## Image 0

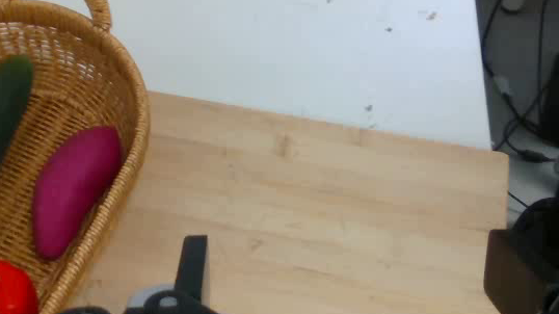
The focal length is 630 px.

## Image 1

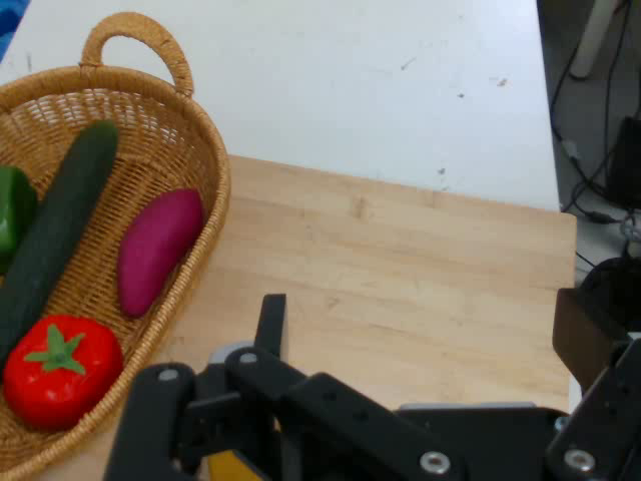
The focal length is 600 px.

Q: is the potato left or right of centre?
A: left
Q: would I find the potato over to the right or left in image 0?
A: left
